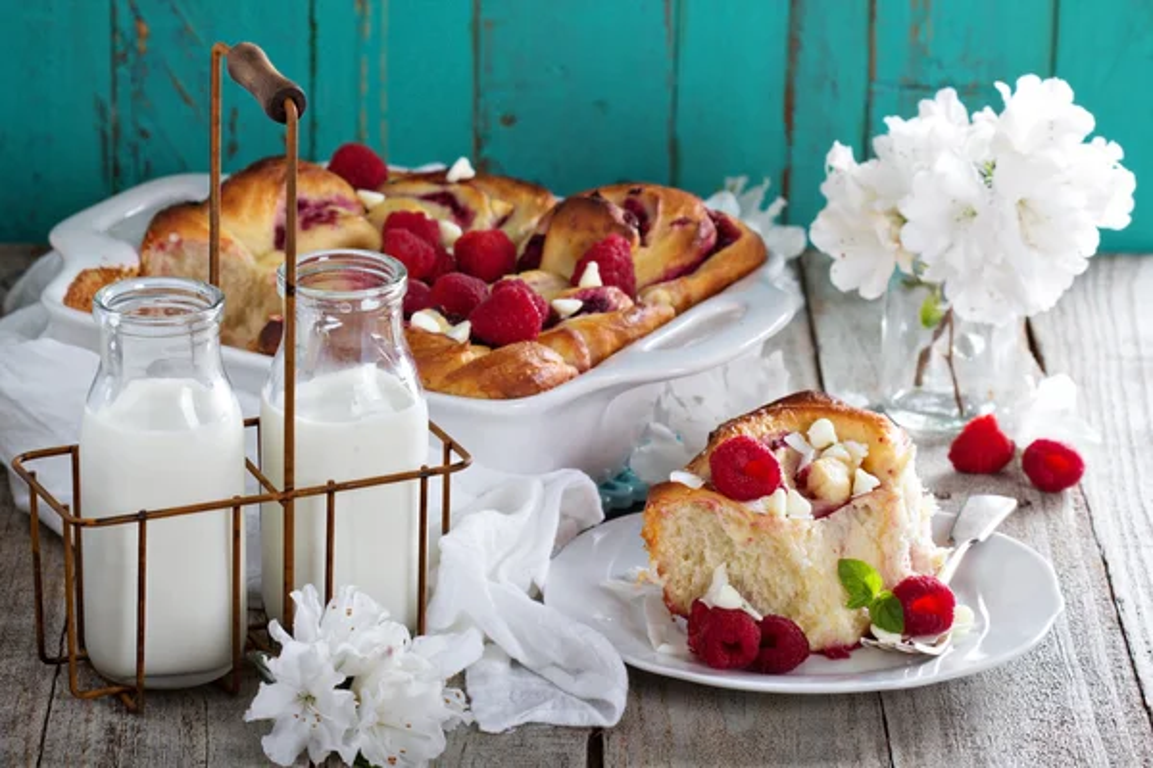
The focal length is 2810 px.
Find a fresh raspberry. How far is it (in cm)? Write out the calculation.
Position in the image: (744, 469)
Opposite edges: (710, 456), (779, 484)
Size in pixels = √((779 - 710)² + (484 - 456)²) = 74 px
True size ≈ 2.5 cm
Distance from the camera = focal length × true size / size in pixels = 2810 × 2.5 / 74 = 94.9 cm
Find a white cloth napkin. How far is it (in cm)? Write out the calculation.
Position in the image: (517, 621)
Opposite edges: (500, 484), (550, 722)
Size in pixels = √((550 - 500)² + (722 - 484)²) = 243 px
True size ≈ 8.4 cm
Distance from the camera = focal length × true size / size in pixels = 2810 × 8.4 / 243 = 97.1 cm
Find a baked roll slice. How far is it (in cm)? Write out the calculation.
Position in the image: (800, 519)
Opposite edges: (650, 553), (919, 488)
Size in pixels = √((919 - 650)² + (553 - 488)²) = 277 px
True size ≈ 9.4 cm
Distance from the camera = focal length × true size / size in pixels = 2810 × 9.4 / 277 = 95.4 cm
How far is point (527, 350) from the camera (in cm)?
105.2
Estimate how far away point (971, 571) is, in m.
1.01
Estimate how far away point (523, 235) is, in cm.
122.8
